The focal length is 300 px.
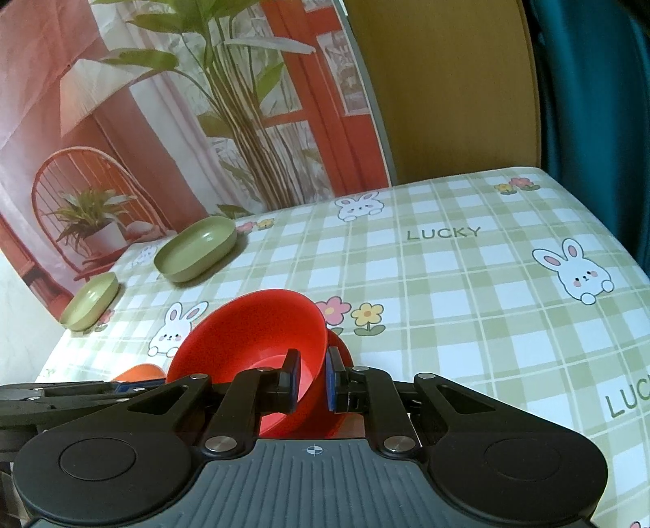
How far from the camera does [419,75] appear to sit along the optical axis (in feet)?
1.30

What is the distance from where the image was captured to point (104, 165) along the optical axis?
1.734 ft

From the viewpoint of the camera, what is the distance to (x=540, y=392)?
0.550ft

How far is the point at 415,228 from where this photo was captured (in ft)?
1.20

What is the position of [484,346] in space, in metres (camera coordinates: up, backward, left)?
(-0.053, -0.218, -0.143)

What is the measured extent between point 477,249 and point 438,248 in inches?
1.85

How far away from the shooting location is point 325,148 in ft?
1.62

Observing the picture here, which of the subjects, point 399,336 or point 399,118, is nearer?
point 399,336

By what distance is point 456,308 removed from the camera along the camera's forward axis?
0.842 ft

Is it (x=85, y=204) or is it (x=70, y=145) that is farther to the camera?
(x=85, y=204)

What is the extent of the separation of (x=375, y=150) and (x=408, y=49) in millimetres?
196

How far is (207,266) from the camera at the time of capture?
43.8cm

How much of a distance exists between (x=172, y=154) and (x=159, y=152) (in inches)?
1.24

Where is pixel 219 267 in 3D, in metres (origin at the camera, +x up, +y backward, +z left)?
(0.023, -0.449, 0.139)

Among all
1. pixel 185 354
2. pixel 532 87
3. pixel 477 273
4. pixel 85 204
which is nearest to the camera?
pixel 185 354

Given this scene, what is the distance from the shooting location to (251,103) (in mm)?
449

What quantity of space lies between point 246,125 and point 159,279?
313 millimetres
